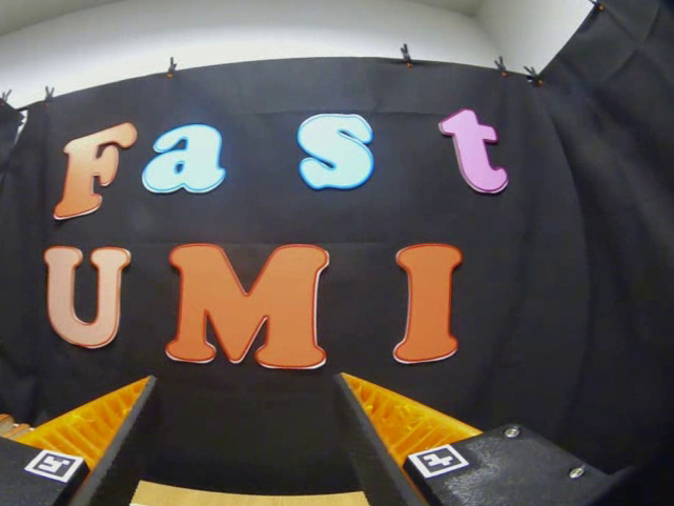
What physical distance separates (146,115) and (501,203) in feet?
3.278

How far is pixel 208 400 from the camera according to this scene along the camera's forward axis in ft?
2.286

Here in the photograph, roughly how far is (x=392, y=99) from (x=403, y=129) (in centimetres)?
11.3

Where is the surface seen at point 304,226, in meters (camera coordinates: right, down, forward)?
(-0.071, -0.067, 0.764)

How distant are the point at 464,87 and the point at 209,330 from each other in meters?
1.020

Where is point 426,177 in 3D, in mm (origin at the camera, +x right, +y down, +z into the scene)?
(223, -202, 798)

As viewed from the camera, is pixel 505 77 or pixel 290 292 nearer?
pixel 290 292

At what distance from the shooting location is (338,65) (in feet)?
2.779

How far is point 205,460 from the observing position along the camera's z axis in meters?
0.669

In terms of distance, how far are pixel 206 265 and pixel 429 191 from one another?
0.556m

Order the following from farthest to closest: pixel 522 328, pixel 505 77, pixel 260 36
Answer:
1. pixel 260 36
2. pixel 505 77
3. pixel 522 328

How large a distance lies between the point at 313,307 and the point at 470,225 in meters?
0.429

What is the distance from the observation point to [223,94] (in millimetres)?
813

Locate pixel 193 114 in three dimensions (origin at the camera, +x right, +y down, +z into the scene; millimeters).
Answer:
(-367, -433, 799)

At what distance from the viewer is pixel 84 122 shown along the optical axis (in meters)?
0.781

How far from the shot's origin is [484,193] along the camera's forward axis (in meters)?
0.804

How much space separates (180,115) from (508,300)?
101.5cm

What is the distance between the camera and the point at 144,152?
2.543 feet

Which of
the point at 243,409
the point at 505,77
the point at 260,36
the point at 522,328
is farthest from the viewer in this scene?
the point at 260,36

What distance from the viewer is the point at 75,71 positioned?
3.467ft

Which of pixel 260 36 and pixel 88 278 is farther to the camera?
pixel 260 36

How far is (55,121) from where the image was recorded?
2.539 ft

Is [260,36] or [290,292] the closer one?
[290,292]
